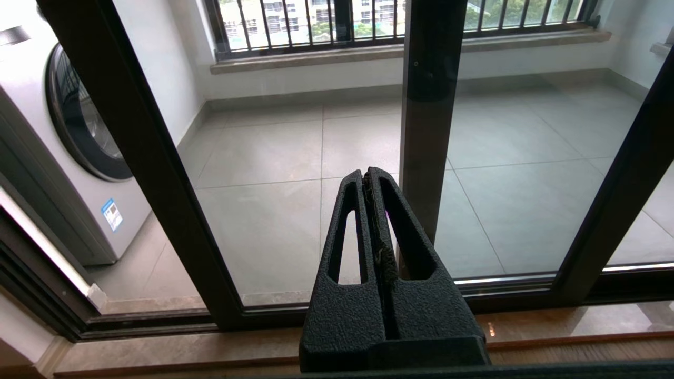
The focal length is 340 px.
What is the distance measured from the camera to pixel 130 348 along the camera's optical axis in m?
0.92

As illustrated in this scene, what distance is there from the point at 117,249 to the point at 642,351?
1.52 m

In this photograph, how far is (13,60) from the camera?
2.578 ft

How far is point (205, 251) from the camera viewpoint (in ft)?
2.40

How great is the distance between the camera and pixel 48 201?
943 mm

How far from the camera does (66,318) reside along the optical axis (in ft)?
2.96

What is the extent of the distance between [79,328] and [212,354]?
0.41 meters

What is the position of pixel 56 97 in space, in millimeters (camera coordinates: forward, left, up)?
(889, 751, 252)

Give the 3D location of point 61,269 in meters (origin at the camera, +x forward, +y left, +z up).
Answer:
(0.883, 0.733, -0.206)

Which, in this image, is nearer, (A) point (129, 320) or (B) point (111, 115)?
(B) point (111, 115)

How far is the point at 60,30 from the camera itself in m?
0.43

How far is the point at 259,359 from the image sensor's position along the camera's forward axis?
859 millimetres

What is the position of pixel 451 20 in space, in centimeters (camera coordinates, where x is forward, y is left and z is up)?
(46.2, -15.6, 23.7)

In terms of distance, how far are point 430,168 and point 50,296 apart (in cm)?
98.4

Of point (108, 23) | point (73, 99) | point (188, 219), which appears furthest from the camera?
point (73, 99)

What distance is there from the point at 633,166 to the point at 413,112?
16.67 inches

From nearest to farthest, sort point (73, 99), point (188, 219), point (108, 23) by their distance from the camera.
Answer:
point (108, 23), point (188, 219), point (73, 99)

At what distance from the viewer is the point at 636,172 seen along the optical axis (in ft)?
2.01

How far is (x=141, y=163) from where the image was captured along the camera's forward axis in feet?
1.89

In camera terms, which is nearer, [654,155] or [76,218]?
[654,155]

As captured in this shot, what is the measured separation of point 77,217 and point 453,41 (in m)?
1.12

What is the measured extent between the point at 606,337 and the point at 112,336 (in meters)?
1.31

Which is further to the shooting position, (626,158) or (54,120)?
(54,120)
